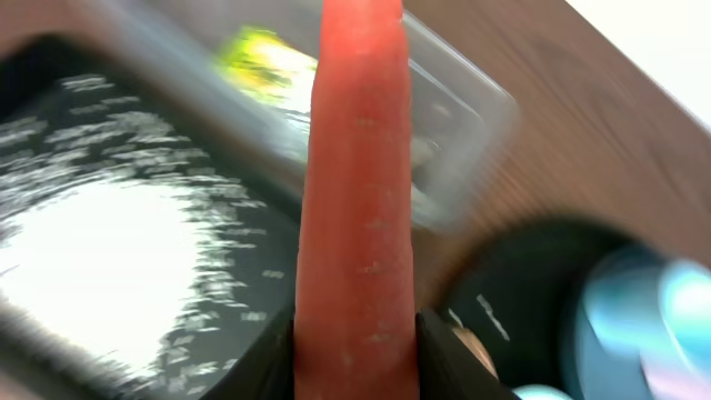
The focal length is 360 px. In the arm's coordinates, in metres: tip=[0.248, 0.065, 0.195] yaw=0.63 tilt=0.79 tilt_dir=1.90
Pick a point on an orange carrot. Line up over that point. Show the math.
Orange carrot: at (353, 323)
Spot straight below the gripper: (354, 327)
Error right in the image ≈ -0.006 m
Error up in the image ≈ 0.002 m
Image right, in the arm's axes = (cos(yaw), sin(yaw)) = (cos(0.63), sin(0.63)) = (0.808, 0.589)
Image up, in the arm's axes = (-sin(yaw), cos(yaw)) = (-0.589, 0.808)
Move = error right × image right + error up × image up = -0.006 × (0.808, 0.589) + 0.002 × (-0.589, 0.808) = (-0.006, -0.002) m
Goal = tip + move = (0.248, 0.065) + (-0.006, -0.002) = (0.242, 0.063) m
Distance to move = √((-0.006)² + (-0.002)²) = 0.006 m
Lined up before moving (within 0.02 m)? 0.006 < 0.02, so yes
